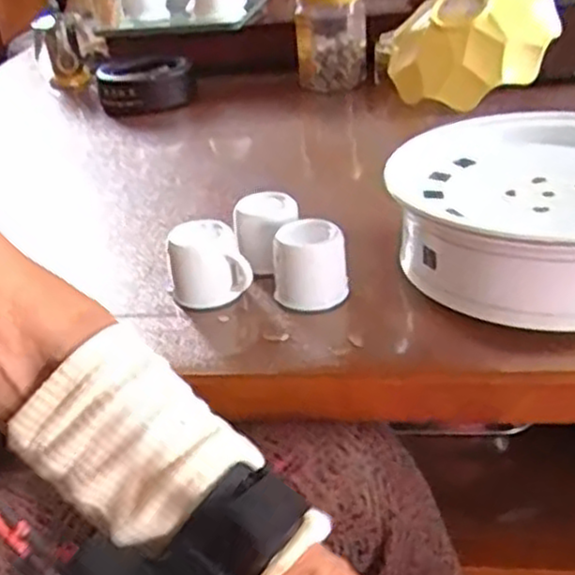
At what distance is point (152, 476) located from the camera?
0.945ft

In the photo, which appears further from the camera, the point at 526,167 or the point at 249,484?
the point at 526,167

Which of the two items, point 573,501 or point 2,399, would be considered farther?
point 573,501

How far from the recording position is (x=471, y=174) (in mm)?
585

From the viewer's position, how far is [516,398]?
1.495 feet

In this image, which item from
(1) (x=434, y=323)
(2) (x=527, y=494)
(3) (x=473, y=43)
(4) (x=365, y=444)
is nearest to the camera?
(4) (x=365, y=444)

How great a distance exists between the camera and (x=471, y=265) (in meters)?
0.482

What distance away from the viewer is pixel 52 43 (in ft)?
3.763

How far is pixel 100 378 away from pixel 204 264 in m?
0.262

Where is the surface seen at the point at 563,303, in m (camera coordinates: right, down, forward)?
(0.170, 0.011, 0.464)

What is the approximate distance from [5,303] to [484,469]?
52.5 centimetres

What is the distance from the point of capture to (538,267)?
45.6 centimetres

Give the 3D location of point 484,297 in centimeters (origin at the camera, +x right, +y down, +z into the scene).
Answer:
(12.8, 0.8, 48.9)

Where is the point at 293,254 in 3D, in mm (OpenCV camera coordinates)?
(4, -22, 526)

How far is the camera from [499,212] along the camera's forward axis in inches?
21.03

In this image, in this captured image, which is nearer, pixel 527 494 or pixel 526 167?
pixel 526 167

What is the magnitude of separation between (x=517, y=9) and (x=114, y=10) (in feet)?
1.903

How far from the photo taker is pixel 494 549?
0.582 metres

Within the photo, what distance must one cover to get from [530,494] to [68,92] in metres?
0.904

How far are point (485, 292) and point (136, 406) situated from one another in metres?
0.273

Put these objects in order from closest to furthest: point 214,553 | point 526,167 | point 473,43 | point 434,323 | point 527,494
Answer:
point 214,553 → point 434,323 → point 526,167 → point 527,494 → point 473,43

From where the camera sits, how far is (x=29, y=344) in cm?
29.6
